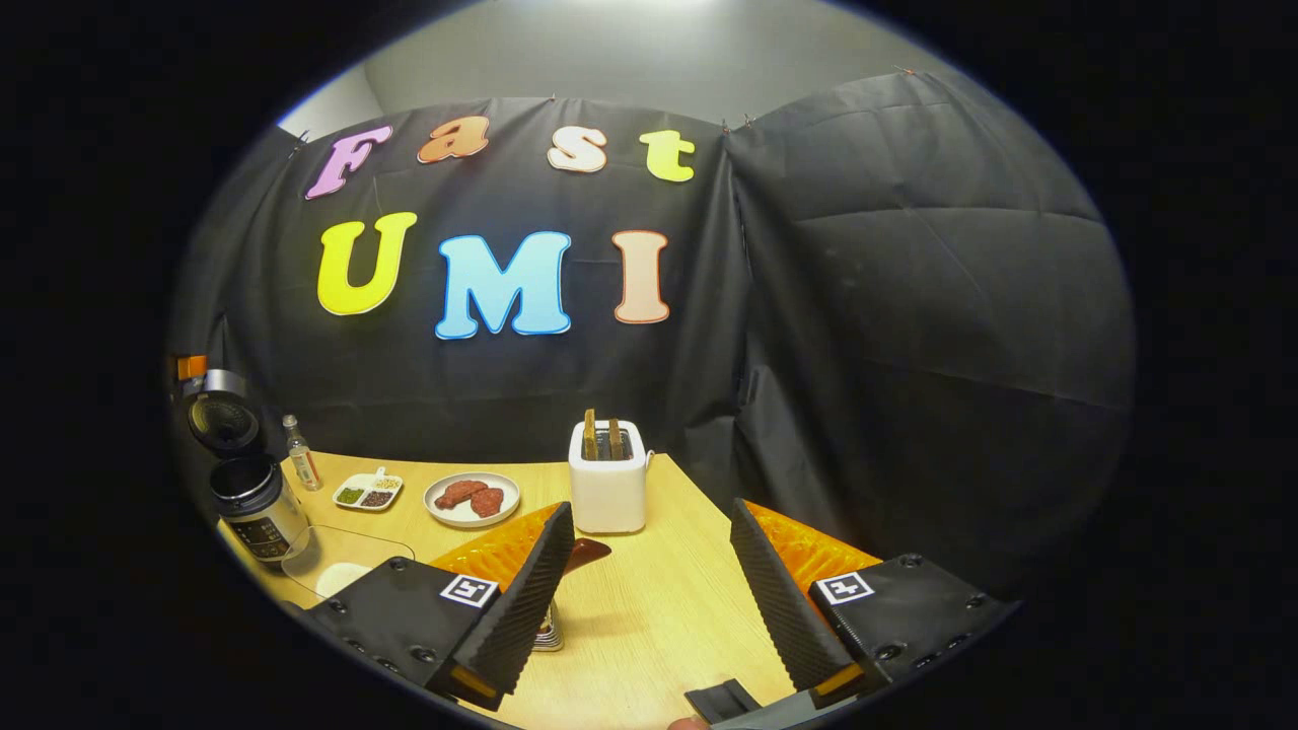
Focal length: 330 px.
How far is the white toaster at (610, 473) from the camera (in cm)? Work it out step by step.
Real size ~ 11.6 cm
Edges: (570, 470), (646, 476)
Size in pixels = sqrt((646 - 570)**2 + (476 - 470)**2) = 76 px
Depth = focal length * real size / size in pixels = 330 * 11.6 / 76 = 50.4 cm
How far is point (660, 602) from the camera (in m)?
0.330
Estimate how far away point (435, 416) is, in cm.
71.7
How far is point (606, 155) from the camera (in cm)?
82.8
